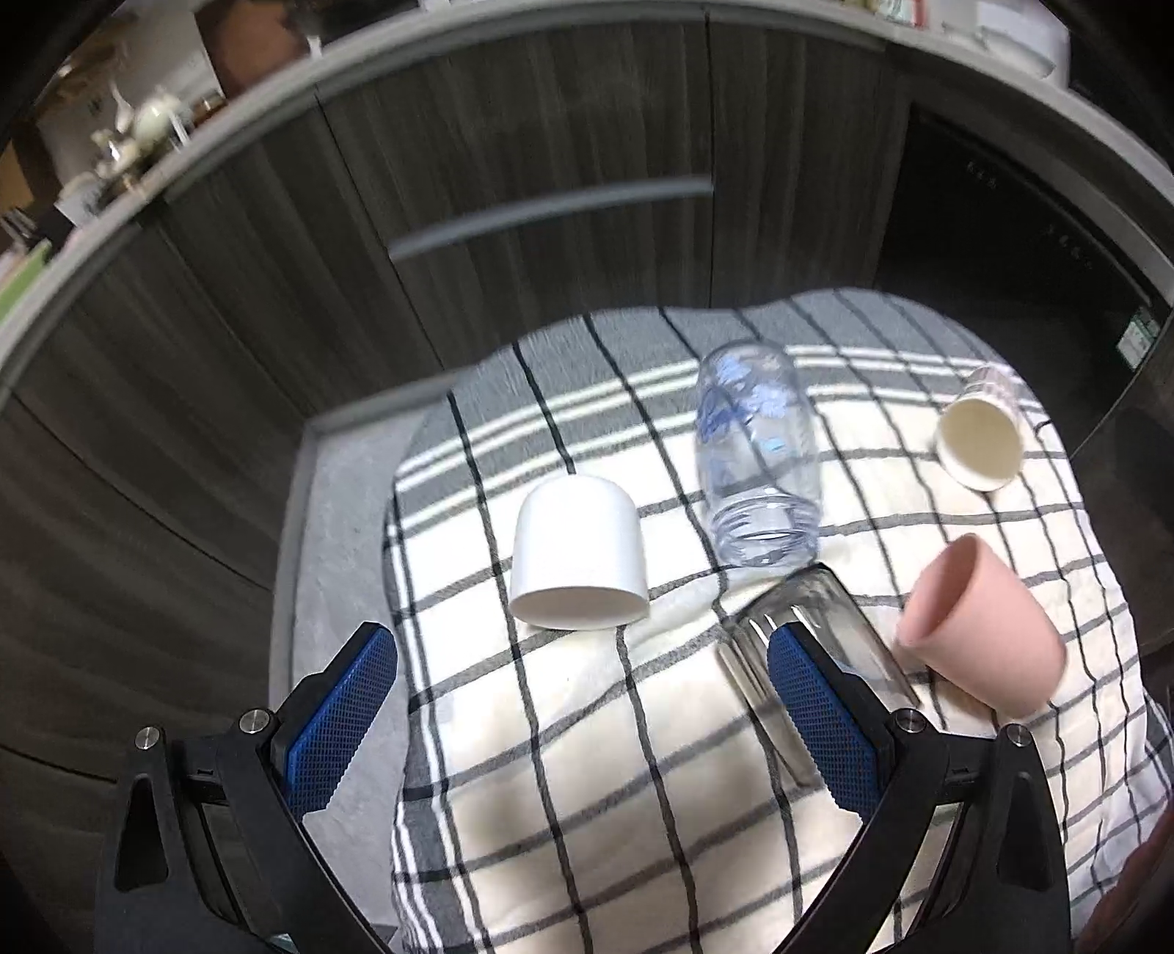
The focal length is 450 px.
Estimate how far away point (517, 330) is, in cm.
87.2
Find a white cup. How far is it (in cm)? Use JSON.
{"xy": [577, 574], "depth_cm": 18.9}
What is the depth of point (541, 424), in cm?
32.1
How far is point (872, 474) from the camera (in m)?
0.26
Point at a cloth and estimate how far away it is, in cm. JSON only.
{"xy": [593, 793], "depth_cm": 19.7}
